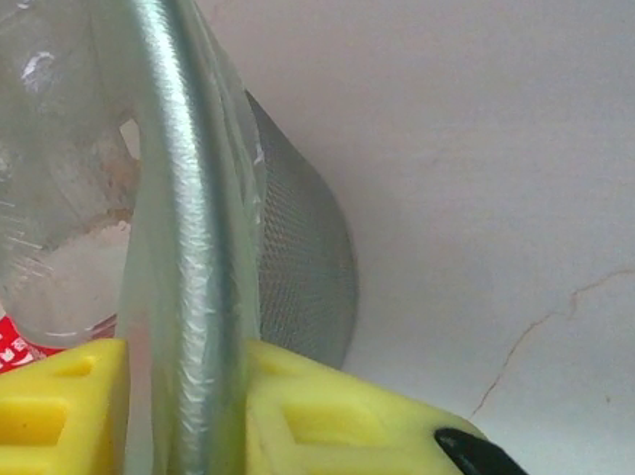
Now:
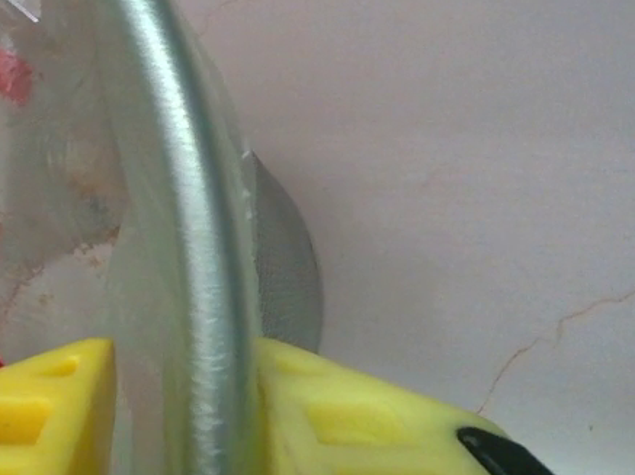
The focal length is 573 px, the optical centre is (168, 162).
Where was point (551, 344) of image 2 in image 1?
[566, 317]
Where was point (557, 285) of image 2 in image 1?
[570, 257]
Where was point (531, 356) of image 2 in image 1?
[545, 329]
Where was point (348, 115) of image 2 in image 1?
[355, 97]
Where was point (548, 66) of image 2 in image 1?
[556, 37]
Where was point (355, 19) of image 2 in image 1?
[360, 2]
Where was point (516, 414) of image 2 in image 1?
[531, 388]
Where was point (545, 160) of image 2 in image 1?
[556, 132]
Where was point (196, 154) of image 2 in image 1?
moved
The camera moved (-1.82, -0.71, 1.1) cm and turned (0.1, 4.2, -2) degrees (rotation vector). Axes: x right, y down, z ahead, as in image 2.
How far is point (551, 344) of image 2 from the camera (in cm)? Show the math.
Match in image 1: (566, 317)
Lens distortion: small
Without the rotation = (566, 317) rotated by (-0.1, -4.2, 2) degrees = (502, 323)
Shift in x = 502 - 551 = -49 px
Pixels from centre = 502 - 168 = 334 px
Depth = (focal length * move right - pixels from centre * move ahead) / shift = (573 * (-1.82) - 334 * 1.1) / (-49) = (-1042.86 - 367.4) / (-49) = -1410.26 / (-49) = 28.8 cm
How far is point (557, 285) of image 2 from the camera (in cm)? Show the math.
Match in image 1: (570, 257)
Lens distortion: small
Without the rotation = (570, 257) rotated by (-0.1, -4.2, 2) degrees = (507, 266)
Shift in x = 507 - 557 = -50 px
Pixels from centre = 507 - 168 = 339 px
Depth = (focal length * move right - pixels from centre * move ahead) / shift = (573 * (-1.82) - 339 * 1.1) / (-50) = (-1042.86 - 372.9) / (-50) = -1415.76 / (-50) = 28.3 cm
